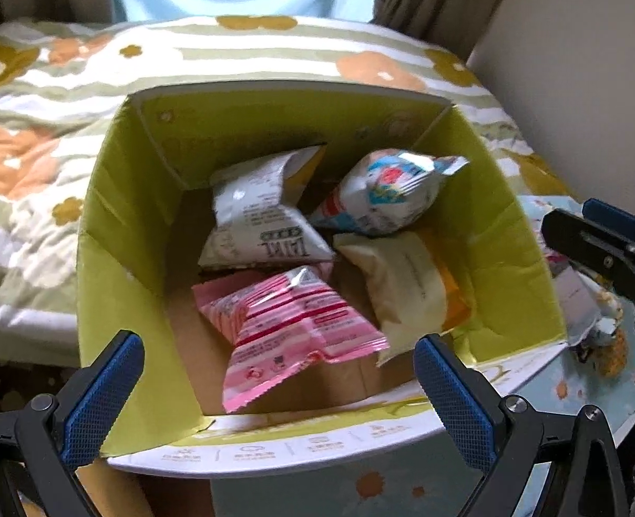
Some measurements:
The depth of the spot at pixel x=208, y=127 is 0.243 metres.
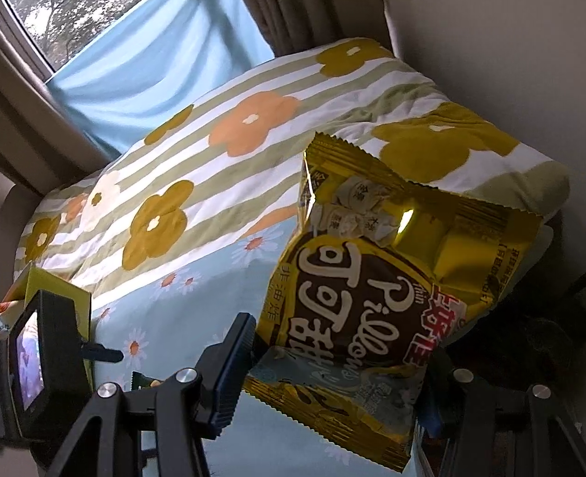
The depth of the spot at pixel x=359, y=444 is 0.089 metres.
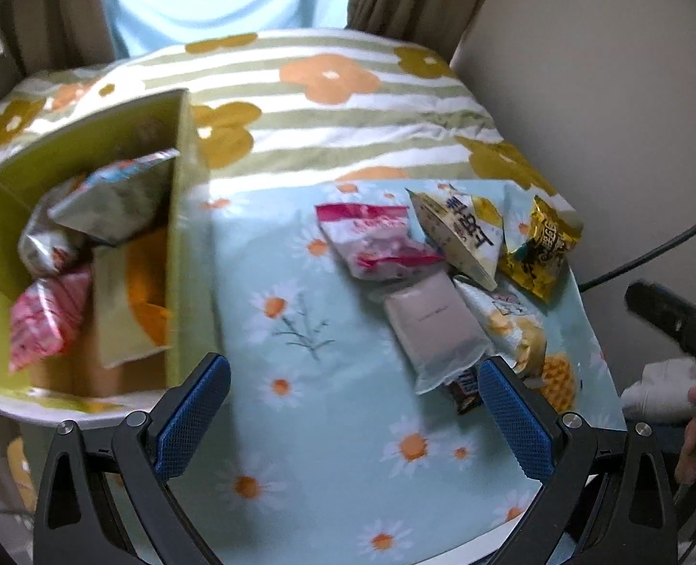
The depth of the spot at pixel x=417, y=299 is 0.256 metres.
